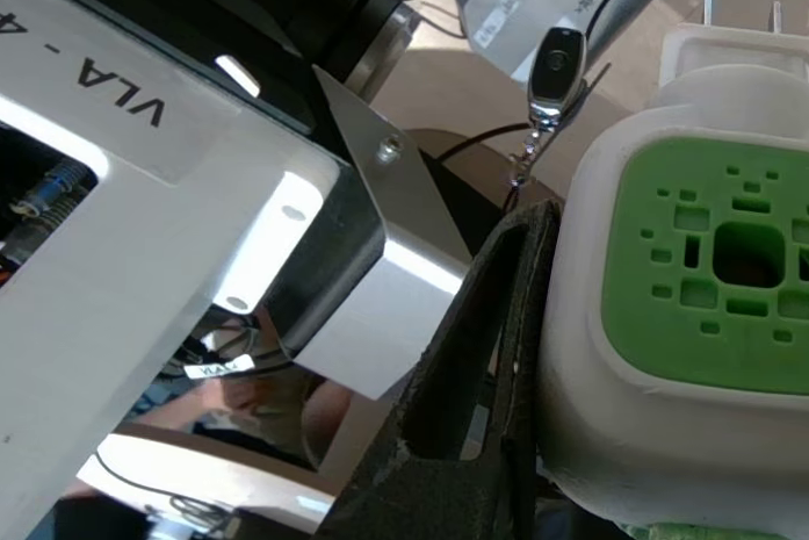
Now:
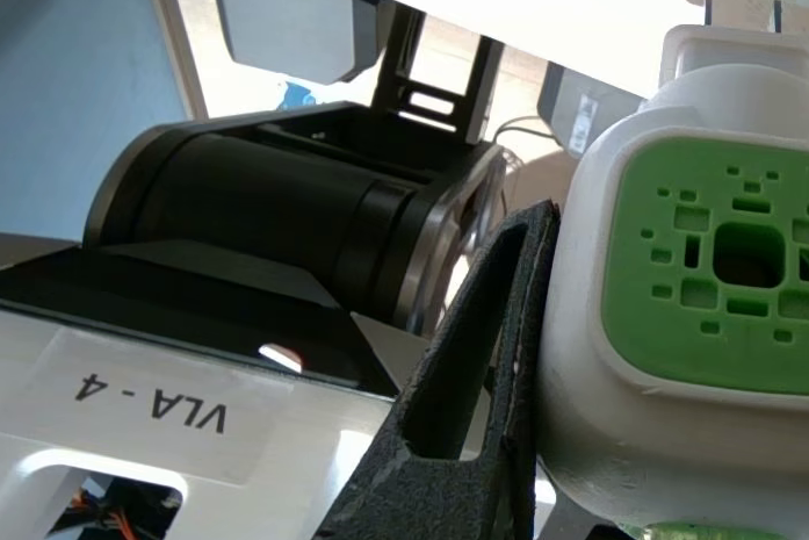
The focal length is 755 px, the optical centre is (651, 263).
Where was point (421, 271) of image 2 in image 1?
[374, 64]
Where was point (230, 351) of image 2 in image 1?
[179, 51]
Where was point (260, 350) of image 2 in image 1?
[217, 61]
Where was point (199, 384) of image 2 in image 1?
[135, 72]
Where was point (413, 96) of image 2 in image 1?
out of view
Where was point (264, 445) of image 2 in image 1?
[199, 158]
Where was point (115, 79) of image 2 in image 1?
out of view
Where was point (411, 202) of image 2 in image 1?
out of view
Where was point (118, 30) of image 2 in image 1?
out of view
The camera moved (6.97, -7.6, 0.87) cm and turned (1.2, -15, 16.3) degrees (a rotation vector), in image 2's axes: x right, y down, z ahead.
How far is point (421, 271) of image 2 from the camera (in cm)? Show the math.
Match in image 1: (374, 64)
Lens distortion: small
Without the rotation = (374, 64) rotated by (-1.2, 15, -16.3) degrees = (543, 146)
Parallax in y = 146 - 271 = -125 px
Pixels from centre = 146 - 263 = -117 px
Depth = (focal length · move down - pixels from centre · move ahead) / parallax = (755 · (-7.6) - (-117) · 0.87) / (-125) = (-5738 - (-101.79)) / (-125) = -5636.21 / (-125) = 45.1 cm
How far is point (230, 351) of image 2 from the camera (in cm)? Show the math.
Match in image 1: (179, 51)
Lens distortion: small
Without the rotation = (179, 51) rotated by (-1.2, 15, -16.3) degrees = (387, 190)
Parallax in y = 190 - 351 = -161 px
Pixels from centre = 190 - 263 = -73 px
Depth = (focal length · move down - pixels from centre · move ahead) / parallax = (755 · (-7.6) - (-73) · 0.87) / (-161) = (-5738 - (-63.51)) / (-161) = -5674.49 / (-161) = 35.2 cm
